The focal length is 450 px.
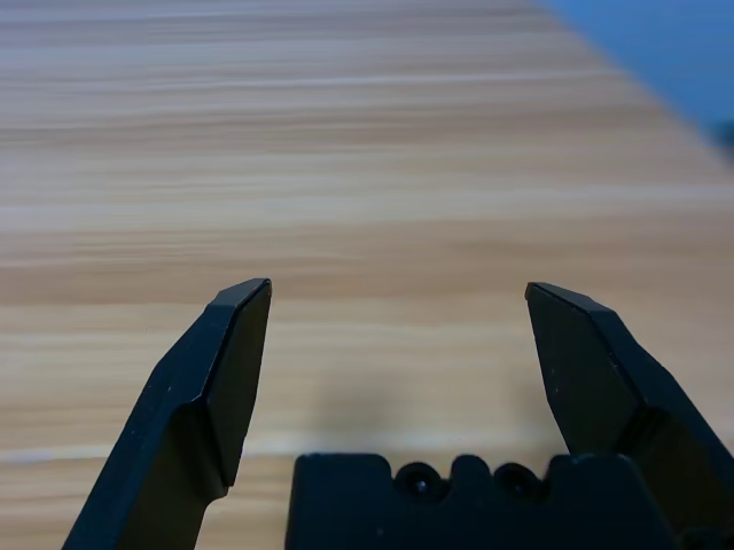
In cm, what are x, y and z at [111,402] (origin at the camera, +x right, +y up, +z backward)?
(-10.5, -5.4, -18.9)

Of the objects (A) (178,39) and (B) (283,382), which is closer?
(B) (283,382)

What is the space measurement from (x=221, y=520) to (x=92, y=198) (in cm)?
25.3

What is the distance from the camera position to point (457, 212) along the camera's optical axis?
28.8 centimetres

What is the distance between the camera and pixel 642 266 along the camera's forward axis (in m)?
0.24

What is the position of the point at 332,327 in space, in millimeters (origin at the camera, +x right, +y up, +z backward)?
(-14, -26, -225)

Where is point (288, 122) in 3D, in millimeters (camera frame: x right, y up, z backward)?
(-62, 131, -389)

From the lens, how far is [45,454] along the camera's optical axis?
173 mm

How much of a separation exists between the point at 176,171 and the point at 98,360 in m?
0.18

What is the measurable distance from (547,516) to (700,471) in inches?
1.27

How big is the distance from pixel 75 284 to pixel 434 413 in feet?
0.67

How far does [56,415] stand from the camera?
0.19m

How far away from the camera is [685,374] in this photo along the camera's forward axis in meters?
0.19

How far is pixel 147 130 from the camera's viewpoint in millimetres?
397

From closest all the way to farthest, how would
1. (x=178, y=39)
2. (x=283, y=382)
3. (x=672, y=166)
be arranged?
(x=283, y=382), (x=672, y=166), (x=178, y=39)

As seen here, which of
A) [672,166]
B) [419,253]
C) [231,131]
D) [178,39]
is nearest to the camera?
[419,253]

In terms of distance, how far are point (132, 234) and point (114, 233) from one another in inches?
0.51

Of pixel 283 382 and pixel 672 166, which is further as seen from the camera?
pixel 672 166

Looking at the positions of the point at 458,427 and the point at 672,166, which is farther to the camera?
the point at 672,166

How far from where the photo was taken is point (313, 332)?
0.22 m

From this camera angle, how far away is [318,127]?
0.38 m

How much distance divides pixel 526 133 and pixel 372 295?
21.3cm

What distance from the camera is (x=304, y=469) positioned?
0.202 ft
